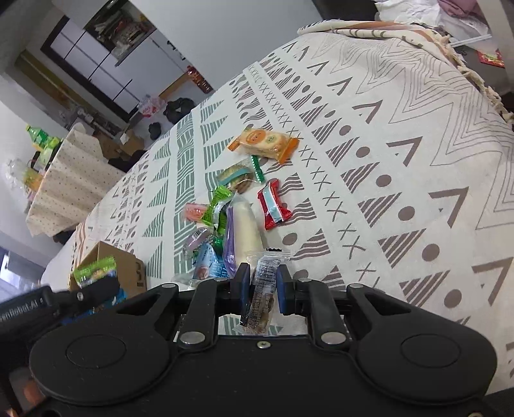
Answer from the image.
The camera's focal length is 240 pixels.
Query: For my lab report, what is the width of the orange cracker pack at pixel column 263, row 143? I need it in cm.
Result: 4 centimeters
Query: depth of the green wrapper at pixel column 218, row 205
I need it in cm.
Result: 30 centimeters
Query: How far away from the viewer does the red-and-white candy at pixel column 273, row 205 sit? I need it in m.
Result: 0.27 meters
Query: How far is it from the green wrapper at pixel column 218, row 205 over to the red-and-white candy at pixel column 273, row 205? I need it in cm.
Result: 8 centimeters
